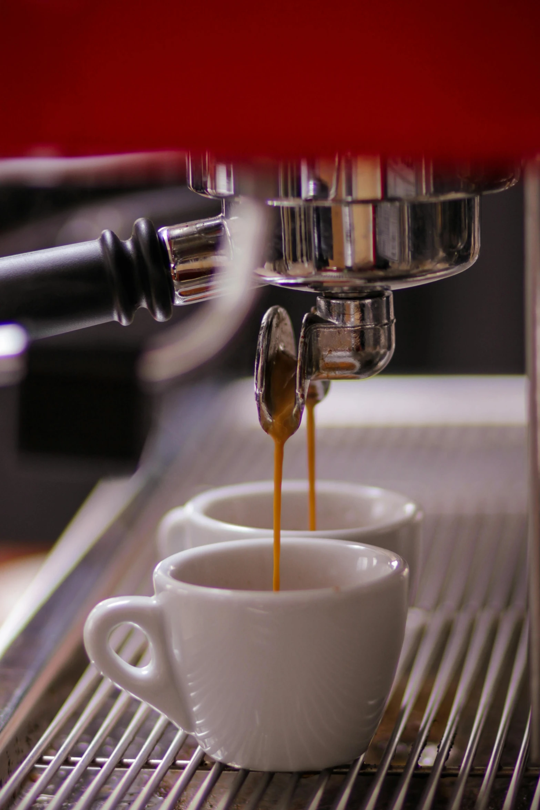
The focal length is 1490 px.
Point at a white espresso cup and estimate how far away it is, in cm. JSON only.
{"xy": [266, 647], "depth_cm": 36.7}
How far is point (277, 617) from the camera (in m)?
0.365
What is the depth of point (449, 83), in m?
0.246
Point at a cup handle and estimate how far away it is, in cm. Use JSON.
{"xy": [126, 674], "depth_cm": 38.7}
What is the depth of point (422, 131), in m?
0.245
